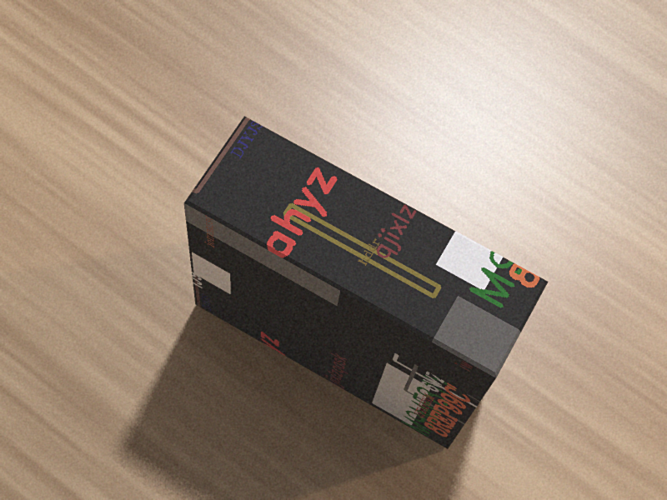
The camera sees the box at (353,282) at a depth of 0.28 meters.
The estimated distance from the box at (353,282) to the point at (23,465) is 0.11 meters.
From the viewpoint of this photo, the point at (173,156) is 0.36 meters away.
